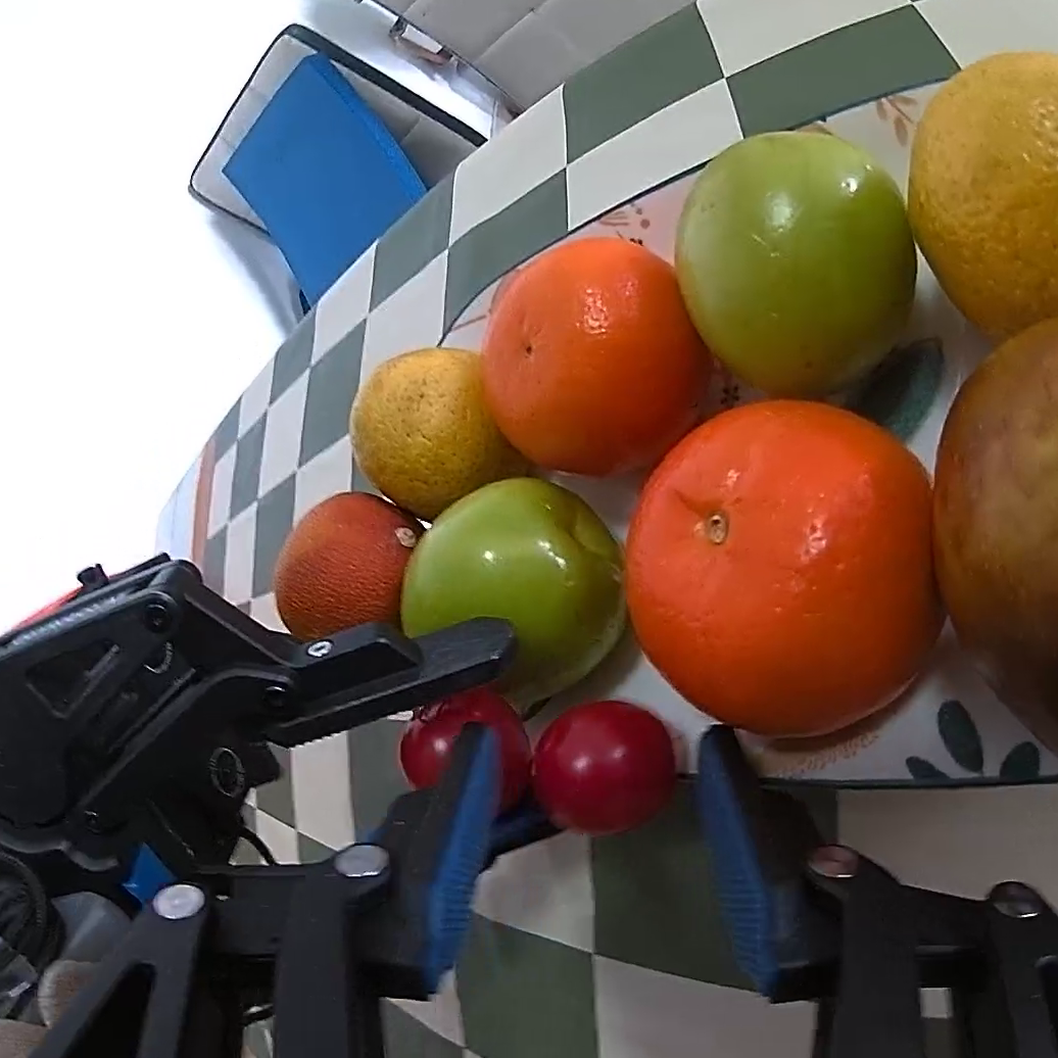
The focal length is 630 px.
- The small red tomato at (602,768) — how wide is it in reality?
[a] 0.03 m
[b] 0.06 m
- [a]
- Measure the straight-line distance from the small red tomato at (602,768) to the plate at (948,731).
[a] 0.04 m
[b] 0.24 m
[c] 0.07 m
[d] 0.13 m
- [c]
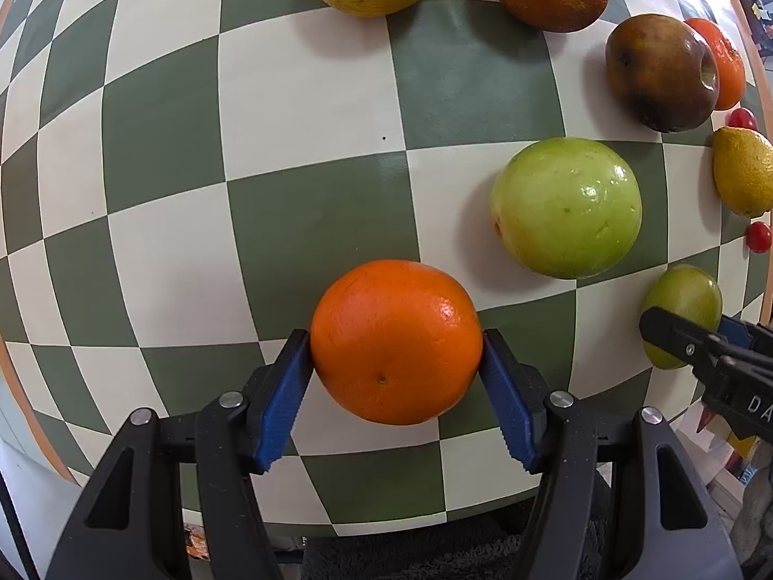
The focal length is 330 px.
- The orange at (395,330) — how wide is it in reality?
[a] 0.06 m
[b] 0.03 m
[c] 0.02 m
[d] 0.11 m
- [a]
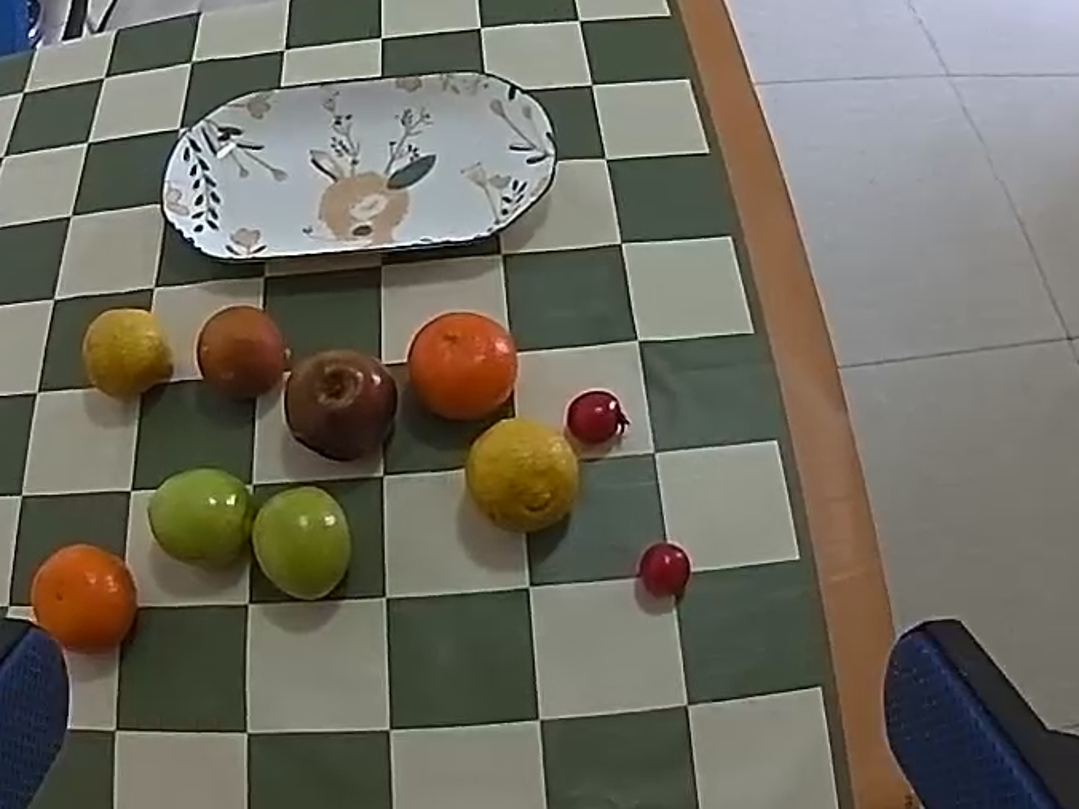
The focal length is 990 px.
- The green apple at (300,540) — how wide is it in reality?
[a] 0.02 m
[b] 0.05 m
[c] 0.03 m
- [b]
